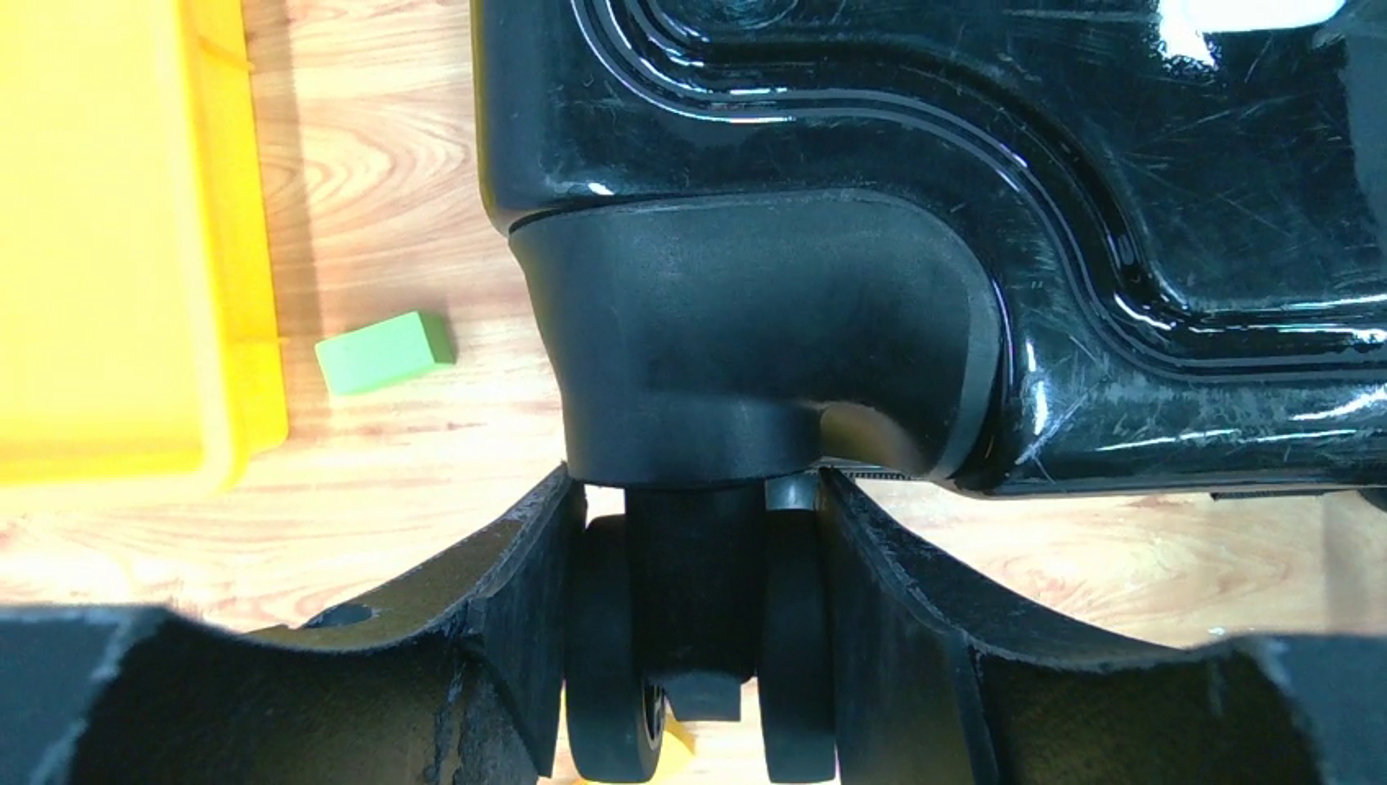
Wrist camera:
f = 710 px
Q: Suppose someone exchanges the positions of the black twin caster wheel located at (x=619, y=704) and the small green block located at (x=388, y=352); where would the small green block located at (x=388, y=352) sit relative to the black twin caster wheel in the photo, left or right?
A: right
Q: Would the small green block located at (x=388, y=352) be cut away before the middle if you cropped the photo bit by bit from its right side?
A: no
